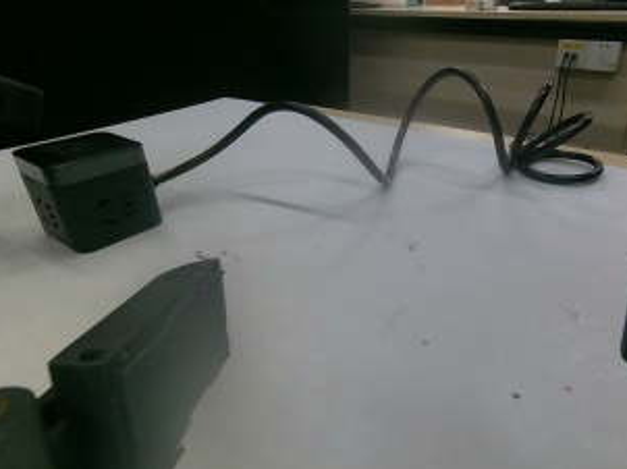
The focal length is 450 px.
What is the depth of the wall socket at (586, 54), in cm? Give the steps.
True size ≈ 16.6 cm
Edge pixels: (558, 53), (618, 57)
Apparent size = √((618 − 558)² + (57 − 53)²) = 60 px
Depth = focal length × true size / apparent size = 450 × 16.6 / 60 = 124.5 cm
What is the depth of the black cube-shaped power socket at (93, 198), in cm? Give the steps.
True size ≈ 7.1 cm
Edge pixels: (73, 138), (108, 244)
Apparent size = √((108 − 73)² + (244 − 138)²) = 112 px
Depth = focal length × true size / apparent size = 450 × 7.1 / 112 = 28.5 cm
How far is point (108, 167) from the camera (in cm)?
27.3
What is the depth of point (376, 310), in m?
0.23
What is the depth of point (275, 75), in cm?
117.1
